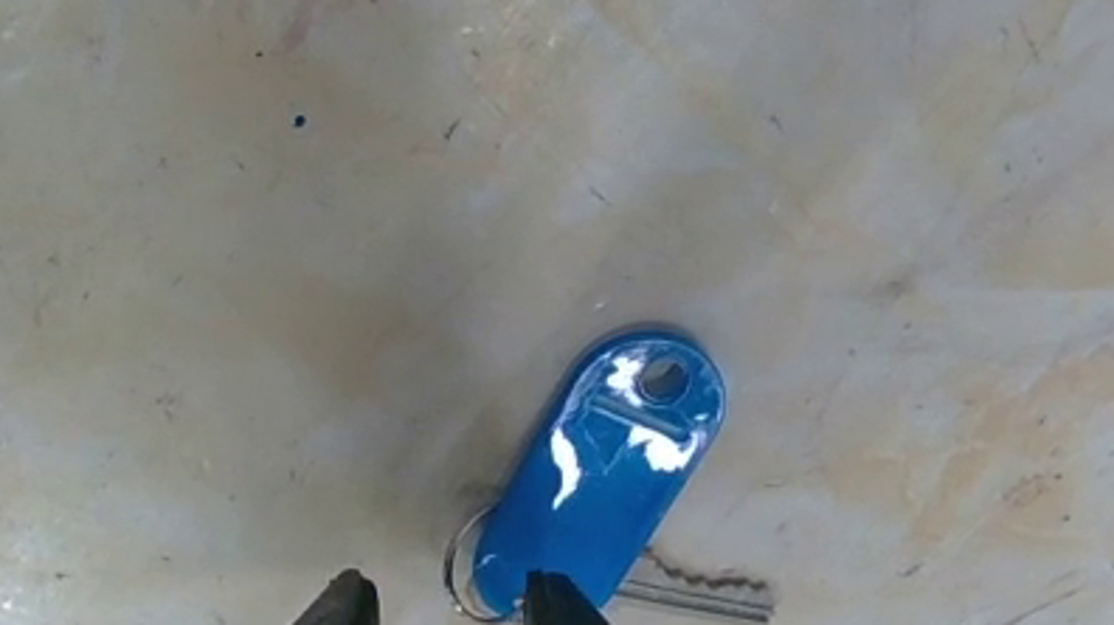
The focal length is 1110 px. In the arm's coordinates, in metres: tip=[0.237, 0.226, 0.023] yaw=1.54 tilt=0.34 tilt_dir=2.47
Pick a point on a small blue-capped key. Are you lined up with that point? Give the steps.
Small blue-capped key: pixel (631, 423)
Going straight down, the gripper lands at: (440, 536)
Gap right in the image ~ 0.026 m
Gap up in the image ~ 0.019 m
Image right, in the arm's axes = (cos(yaw), sin(yaw)) = (cos(1.54), sin(1.54)) = (0.031, 1.000)
Image up, in the arm's axes = (-sin(yaw), cos(yaw)) = (-1.000, 0.031)
Move = gap right * image right + gap up * image up = 0.026 * (0.031, 1.000) + 0.019 * (-1.000, 0.031) = (-0.018, 0.027) m
Target = tip + move = (0.237, 0.226) + (-0.018, 0.027) = (0.219, 0.253) m
Distance to move = sqrt((-0.018)**2 + 0.027**2) = 0.032 m
Lined up (within 0.02 m)? 0.032 >= 0.02, so no
